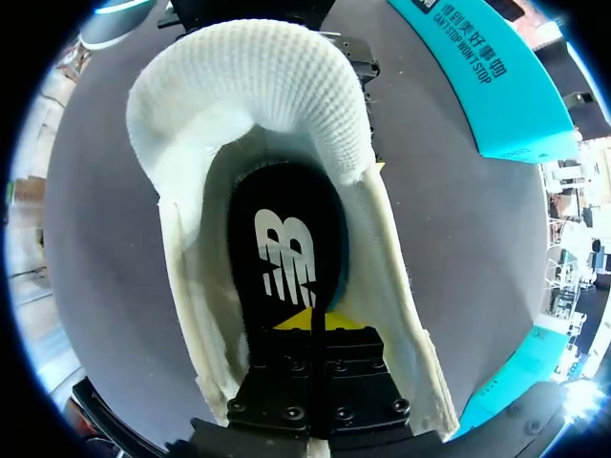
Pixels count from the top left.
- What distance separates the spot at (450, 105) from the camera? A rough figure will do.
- 16 cm
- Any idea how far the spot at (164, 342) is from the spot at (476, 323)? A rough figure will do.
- 34 cm
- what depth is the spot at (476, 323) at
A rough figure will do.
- 18 cm
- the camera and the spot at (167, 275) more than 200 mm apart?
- nope
